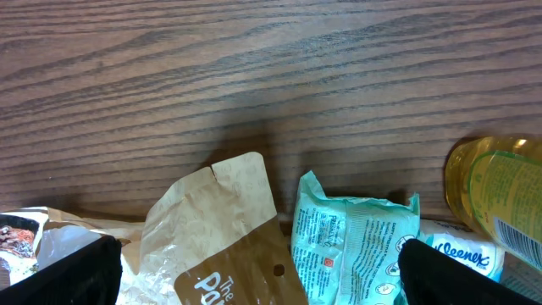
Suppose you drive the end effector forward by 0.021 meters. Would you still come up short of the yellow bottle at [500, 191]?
yes
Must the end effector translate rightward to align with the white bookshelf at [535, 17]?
not in the image
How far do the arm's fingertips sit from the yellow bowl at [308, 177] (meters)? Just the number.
not in the image
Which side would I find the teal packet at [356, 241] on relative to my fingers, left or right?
right
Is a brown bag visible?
yes
